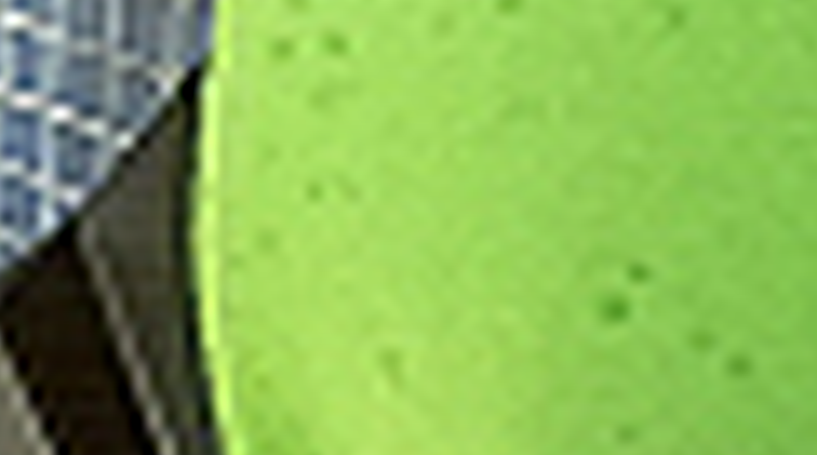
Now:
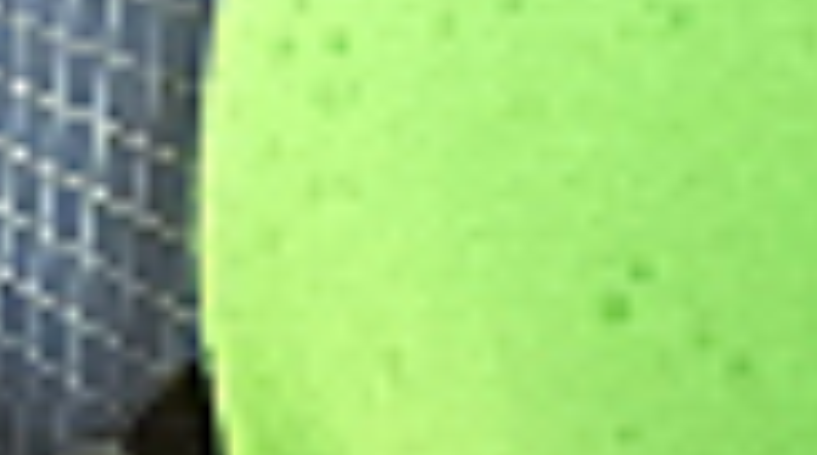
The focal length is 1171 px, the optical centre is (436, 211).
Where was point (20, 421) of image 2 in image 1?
out of view
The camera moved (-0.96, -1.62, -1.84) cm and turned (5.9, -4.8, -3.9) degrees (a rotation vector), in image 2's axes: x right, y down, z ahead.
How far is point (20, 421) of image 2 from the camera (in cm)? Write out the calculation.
Match in image 1: out of view, so can't triangulate
Estimated depth ≈ 96.6 cm
